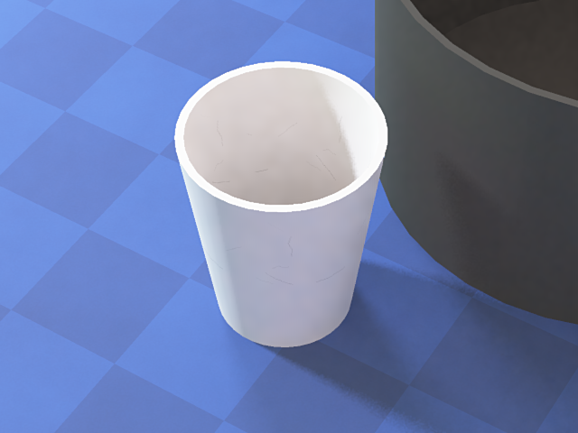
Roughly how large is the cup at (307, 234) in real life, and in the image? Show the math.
Physical size ≈ 10.6 cm
Edges: (260, 63), (334, 329)
Size in pixels = √((334 - 260)² + (329 - 63)²) = 276 px
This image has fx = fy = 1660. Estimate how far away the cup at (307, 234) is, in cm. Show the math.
Distance from the camera = focal length · physical size / size in pixels = 1660 · 10.6 / 276 = 63.8 cm
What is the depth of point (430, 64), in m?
0.590
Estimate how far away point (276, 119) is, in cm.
62.3
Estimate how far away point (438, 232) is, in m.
0.647
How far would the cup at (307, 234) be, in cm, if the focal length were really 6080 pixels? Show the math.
Distance from the camera = focal length · physical size / size in pixels = 6080 · 10.6 / 276 = 233.5 cm
